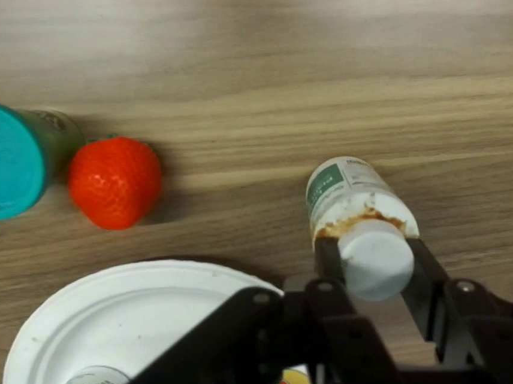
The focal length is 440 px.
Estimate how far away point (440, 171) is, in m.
0.243
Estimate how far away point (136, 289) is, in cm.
24.0
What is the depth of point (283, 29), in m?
0.222
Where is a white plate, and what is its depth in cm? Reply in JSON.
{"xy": [119, 314], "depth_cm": 26.4}
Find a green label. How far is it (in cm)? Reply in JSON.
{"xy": [327, 179], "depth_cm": 20.4}
